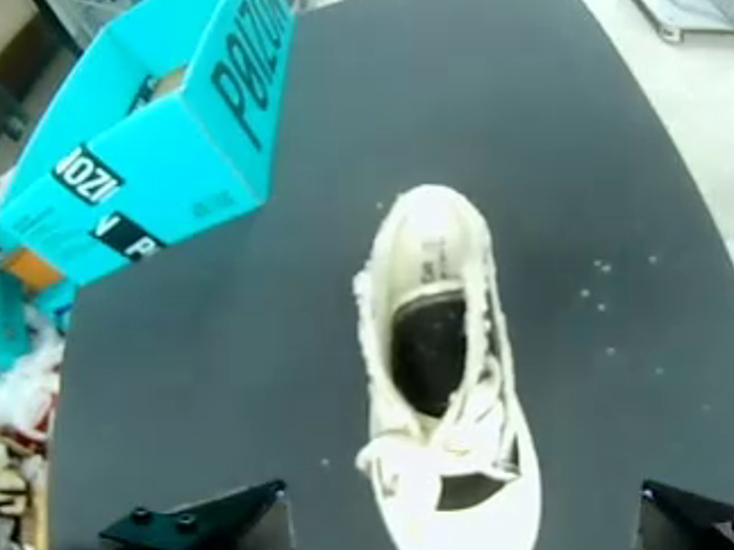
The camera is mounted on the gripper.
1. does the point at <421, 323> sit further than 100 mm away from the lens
Yes
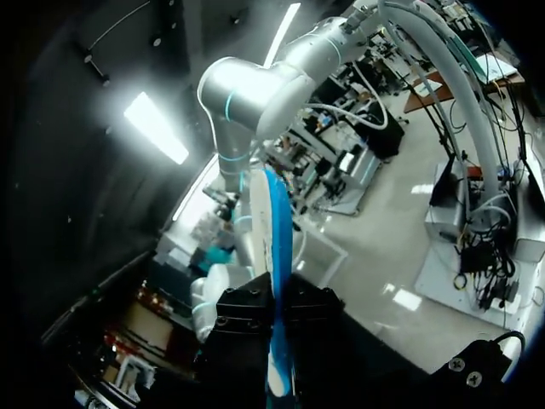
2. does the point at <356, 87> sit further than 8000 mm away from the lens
No
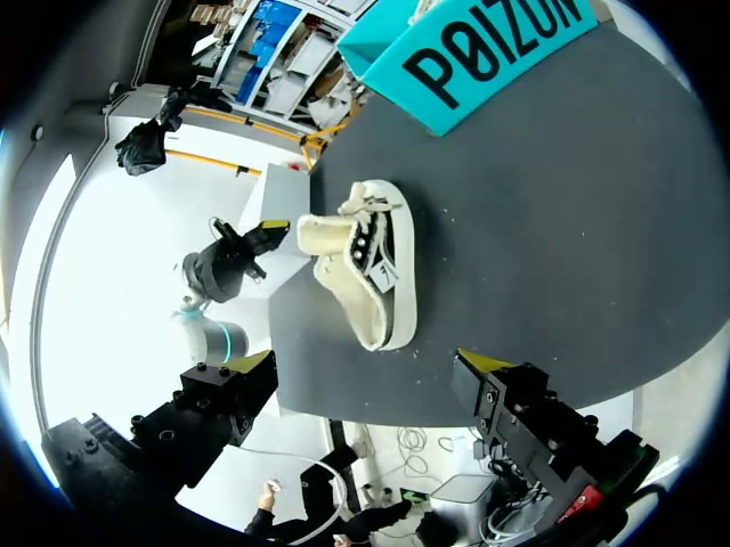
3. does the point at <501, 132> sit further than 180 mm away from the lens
Yes
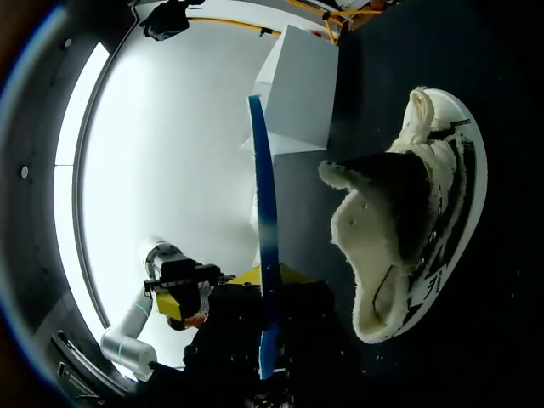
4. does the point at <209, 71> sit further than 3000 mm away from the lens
No
